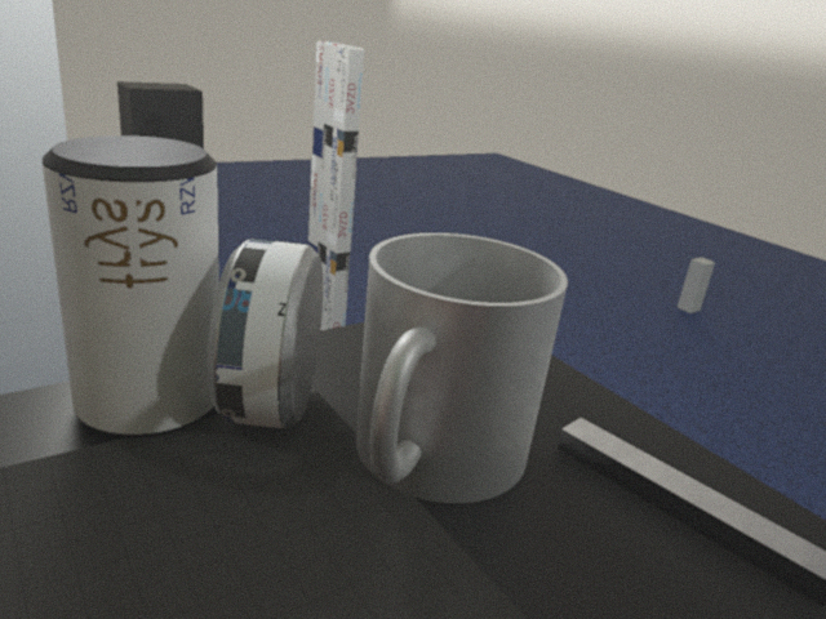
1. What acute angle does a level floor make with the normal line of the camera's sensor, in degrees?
24
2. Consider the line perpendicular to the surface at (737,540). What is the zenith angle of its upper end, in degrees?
90
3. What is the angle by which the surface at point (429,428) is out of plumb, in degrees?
0
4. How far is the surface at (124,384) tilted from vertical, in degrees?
0
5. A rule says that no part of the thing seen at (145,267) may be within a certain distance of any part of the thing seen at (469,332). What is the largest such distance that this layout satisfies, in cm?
7
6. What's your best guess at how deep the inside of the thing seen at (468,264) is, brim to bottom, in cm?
9
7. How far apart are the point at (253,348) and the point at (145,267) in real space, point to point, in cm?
5
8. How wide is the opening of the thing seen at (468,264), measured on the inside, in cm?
8
